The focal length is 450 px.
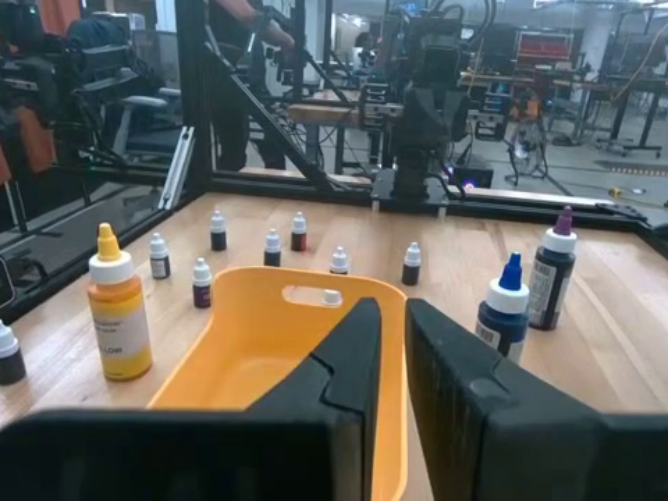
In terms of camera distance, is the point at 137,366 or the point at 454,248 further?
the point at 454,248

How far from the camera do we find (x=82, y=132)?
31.39 inches

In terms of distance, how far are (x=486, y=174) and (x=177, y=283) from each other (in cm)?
261.5

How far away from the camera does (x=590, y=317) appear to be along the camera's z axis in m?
0.458

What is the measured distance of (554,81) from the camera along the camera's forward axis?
12.407ft

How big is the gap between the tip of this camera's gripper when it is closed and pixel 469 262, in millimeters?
491

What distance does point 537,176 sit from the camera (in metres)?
3.861

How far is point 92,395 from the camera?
33.0cm

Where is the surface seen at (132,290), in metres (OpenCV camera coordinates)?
(-0.142, 0.028, 0.326)

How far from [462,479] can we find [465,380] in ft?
0.054

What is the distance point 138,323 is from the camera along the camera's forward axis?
33.7cm

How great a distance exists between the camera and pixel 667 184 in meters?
3.908

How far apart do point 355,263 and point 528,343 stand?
0.718 feet

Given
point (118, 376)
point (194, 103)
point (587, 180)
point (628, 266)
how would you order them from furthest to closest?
point (587, 180)
point (194, 103)
point (628, 266)
point (118, 376)

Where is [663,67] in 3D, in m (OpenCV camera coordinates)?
(2.797, -1.555, 3.711)

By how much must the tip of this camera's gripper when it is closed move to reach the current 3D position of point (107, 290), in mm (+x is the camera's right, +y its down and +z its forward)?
(-169, 9, 206)

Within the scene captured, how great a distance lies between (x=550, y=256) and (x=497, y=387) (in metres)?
0.386

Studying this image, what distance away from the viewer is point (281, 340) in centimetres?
35.6

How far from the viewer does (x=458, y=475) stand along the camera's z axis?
0.238ft

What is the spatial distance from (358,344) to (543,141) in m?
4.380

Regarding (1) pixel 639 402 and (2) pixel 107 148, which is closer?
(1) pixel 639 402

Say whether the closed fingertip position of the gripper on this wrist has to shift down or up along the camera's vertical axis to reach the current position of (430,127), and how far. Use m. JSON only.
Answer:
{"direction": "up", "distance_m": 0.162}

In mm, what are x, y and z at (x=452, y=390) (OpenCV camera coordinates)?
(20, 23, 74)

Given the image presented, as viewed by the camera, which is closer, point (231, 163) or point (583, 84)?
point (231, 163)

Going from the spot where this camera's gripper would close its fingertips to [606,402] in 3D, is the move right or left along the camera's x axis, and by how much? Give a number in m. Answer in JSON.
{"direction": "right", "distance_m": 0.197}

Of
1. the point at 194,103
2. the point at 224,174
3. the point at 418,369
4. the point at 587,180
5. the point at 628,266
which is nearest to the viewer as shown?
the point at 418,369

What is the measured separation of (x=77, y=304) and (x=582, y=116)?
437.5 centimetres
